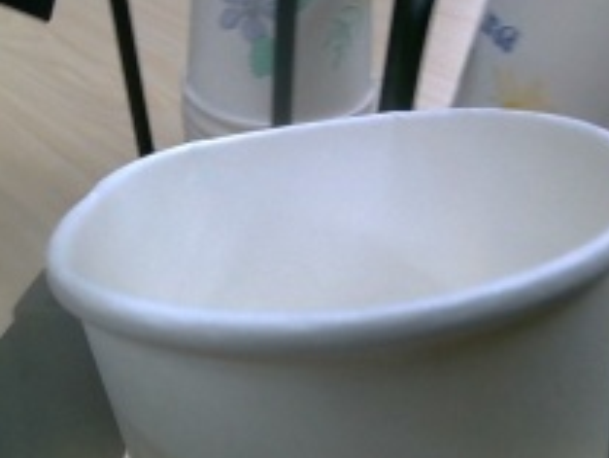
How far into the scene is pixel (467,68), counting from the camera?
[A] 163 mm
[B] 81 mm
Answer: A
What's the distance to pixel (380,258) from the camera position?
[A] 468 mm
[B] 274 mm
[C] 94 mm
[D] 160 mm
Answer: C
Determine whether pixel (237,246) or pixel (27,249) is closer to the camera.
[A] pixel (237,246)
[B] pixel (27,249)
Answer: A
